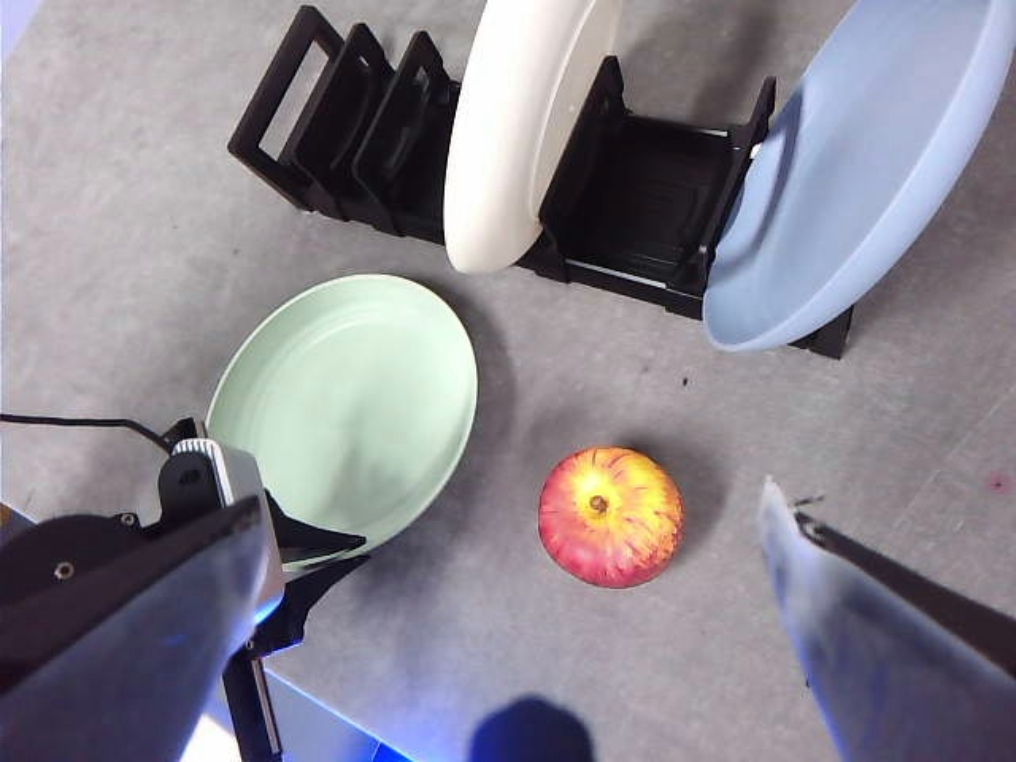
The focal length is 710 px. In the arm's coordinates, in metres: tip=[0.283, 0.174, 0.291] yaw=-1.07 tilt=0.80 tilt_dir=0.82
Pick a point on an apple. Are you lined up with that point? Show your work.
Apple: pixel (611, 511)
Where the gripper would land if it went straight down: (676, 614)
Error right in the picture ≈ -0.020 m
Error up in the picture ≈ 0.042 m
Picture right, in the arm's axes = (cos(yaw), sin(yaw)) = (cos(-1.07), sin(-1.07)) = (0.480, -0.877)
Picture up, in the arm's axes = (-sin(yaw), cos(yaw)) = (0.877, 0.480)
Move = error right × picture right + error up × picture up = -0.020 × (0.480, -0.877) + 0.042 × (0.877, 0.480) = (0.027, 0.038) m
New position = tip + move = (0.283, 0.174) + (0.027, 0.038) = (0.310, 0.212) m
Length of the move = √(0.027² + 0.038²) = 0.047 m
Lined up (within 0.02 m)? 0.047 ≥ 0.02, so no
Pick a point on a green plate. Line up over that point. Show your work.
Green plate: pixel (346, 392)
Where the gripper would land if it went straight down: (676, 614)
Error right in the picture ≈ -0.209 m
Error up in the picture ≈ 0.144 m
Picture right, in the arm's axes = (cos(yaw), sin(yaw)) = (cos(-1.07), sin(-1.07)) = (0.480, -0.877)
Picture up, in the arm's axes = (-sin(yaw), cos(yaw)) = (0.877, 0.480)
Move = error right × picture right + error up × picture up = -0.209 × (0.480, -0.877) + 0.144 × (0.877, 0.480) = (0.026, 0.252) m
New position = tip + move = (0.283, 0.174) + (0.026, 0.252) = (0.309, 0.426) m
Length of the move = √(0.026² + 0.252²) = 0.253 m
Lined up to begin with (within 0.02 m)? 0.253 ≥ 0.02, so no
